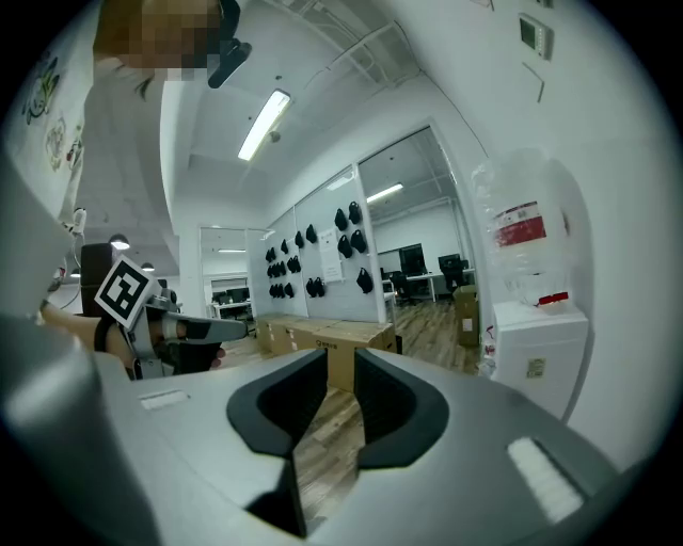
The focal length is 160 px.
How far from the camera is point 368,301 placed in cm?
162.1

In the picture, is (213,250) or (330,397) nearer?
(330,397)

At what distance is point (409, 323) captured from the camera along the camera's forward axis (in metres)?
2.755

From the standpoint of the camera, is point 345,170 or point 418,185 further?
point 418,185

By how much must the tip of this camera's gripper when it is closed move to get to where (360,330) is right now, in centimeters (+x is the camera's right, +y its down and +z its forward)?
(17.1, 50.0, 131.4)

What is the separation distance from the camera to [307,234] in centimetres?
213.3

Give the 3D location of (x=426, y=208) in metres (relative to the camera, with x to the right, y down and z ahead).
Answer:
(2.176, -1.585, 3.769)

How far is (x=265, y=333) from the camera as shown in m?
2.456

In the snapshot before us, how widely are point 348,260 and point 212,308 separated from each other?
4506mm

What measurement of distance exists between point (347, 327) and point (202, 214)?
3.092 m

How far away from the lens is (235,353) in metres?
2.311

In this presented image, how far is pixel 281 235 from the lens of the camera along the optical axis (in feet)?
8.967

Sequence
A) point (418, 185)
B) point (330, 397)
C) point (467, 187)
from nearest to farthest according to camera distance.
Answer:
point (467, 187), point (330, 397), point (418, 185)

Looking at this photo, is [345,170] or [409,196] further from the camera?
[409,196]

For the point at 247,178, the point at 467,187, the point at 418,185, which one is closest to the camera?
the point at 467,187

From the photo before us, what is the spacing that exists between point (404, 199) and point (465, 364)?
12.375 ft

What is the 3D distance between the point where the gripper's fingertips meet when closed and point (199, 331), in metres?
0.154

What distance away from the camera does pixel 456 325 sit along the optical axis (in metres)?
2.136

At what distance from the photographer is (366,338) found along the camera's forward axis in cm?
119.3

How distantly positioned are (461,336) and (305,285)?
2.164 metres

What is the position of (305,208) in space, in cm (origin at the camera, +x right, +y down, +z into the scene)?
(-52.7, -88.4, 222.2)

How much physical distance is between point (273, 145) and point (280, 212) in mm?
1142

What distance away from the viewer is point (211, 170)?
2.329 metres

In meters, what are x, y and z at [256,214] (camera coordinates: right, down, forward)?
(-1.778, -1.139, 3.040)

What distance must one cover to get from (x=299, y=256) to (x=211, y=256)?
324.4 cm

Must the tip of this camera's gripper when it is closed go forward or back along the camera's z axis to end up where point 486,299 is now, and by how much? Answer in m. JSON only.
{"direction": "forward", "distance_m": 0.796}

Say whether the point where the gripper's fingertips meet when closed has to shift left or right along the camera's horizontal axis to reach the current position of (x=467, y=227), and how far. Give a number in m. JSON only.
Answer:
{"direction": "right", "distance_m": 0.895}
